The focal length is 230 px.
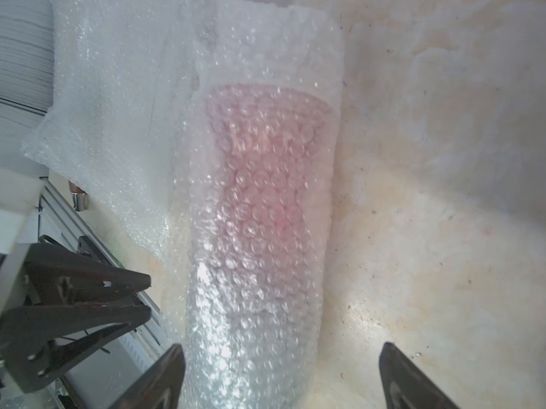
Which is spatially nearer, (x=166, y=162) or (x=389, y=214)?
(x=389, y=214)

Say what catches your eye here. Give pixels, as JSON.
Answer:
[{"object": "pink vase", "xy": [264, 170]}]

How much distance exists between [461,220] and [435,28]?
126mm

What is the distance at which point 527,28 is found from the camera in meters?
0.135

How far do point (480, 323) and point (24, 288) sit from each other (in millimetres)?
307

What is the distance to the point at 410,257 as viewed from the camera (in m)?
0.175

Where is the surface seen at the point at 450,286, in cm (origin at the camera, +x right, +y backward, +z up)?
(13.3, -16.3, -5.7)

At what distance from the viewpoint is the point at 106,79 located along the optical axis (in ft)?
1.247

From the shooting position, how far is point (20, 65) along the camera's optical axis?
0.439 meters

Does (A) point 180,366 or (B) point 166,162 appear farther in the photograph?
(B) point 166,162

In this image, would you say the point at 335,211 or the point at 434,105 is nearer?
the point at 434,105

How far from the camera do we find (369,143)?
185 millimetres

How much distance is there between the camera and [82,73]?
415mm

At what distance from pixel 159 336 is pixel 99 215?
0.239 m

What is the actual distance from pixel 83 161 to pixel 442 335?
1.891 feet

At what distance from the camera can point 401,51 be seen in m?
0.169

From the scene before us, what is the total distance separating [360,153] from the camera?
190 mm

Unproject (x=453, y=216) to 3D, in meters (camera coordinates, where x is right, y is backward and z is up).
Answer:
(0.130, -0.159, -0.009)
